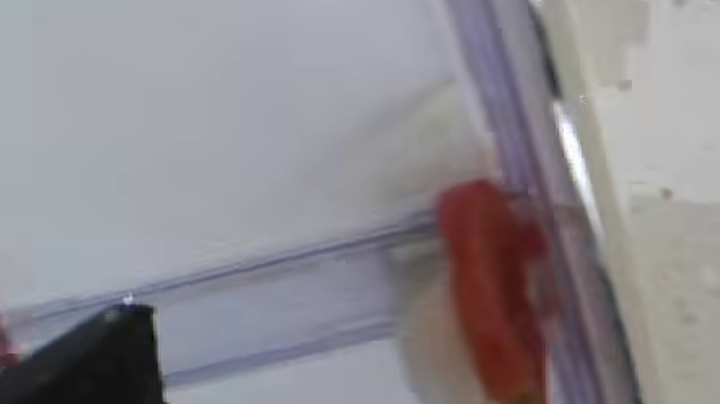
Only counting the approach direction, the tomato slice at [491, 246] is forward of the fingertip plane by fifty-three millimetres.
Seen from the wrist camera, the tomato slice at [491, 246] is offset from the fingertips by eight millimetres right.
